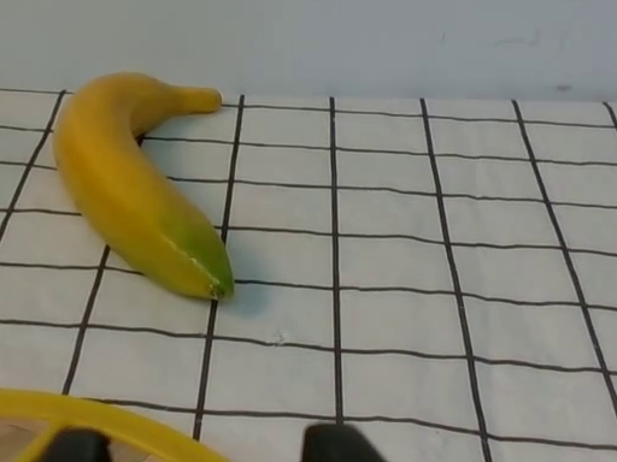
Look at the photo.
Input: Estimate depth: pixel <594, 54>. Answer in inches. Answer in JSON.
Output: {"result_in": 22.7}
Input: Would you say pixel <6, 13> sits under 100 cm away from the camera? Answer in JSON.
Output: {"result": true}
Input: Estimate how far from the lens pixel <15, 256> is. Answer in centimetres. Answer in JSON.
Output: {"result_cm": 43.9}
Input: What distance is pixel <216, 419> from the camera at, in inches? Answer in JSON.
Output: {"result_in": 14.5}
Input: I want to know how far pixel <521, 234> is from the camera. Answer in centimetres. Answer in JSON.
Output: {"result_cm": 48.0}
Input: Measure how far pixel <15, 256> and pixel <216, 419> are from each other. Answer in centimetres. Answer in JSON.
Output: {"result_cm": 12.6}
